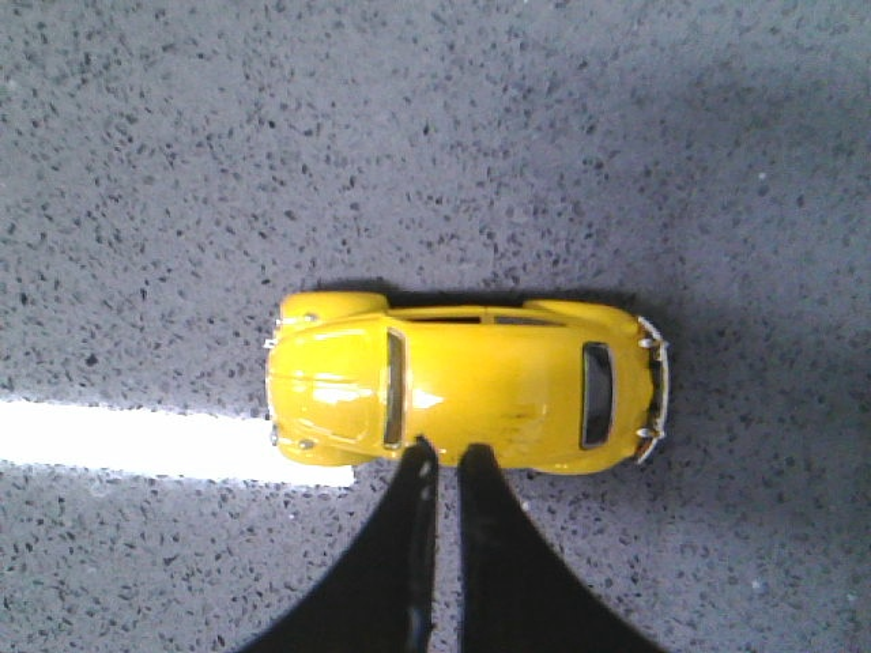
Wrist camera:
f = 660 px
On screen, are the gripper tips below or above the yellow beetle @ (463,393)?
below
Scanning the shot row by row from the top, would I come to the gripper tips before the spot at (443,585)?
yes
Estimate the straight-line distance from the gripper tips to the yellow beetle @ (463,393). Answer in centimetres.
4.5cm
